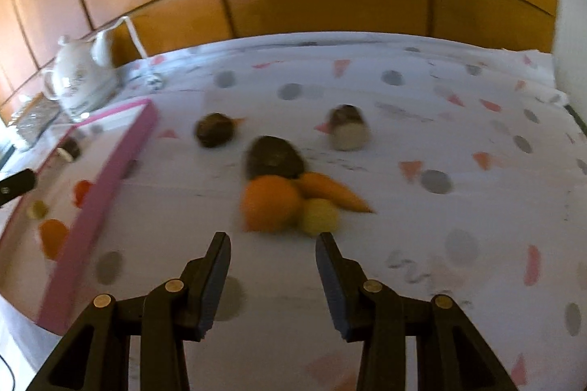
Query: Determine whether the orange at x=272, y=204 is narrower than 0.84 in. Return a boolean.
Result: false
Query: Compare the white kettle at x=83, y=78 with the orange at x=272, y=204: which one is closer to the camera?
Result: orange
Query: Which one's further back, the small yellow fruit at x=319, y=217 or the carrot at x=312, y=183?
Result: carrot
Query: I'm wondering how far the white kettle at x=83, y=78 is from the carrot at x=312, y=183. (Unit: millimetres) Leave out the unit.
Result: 493
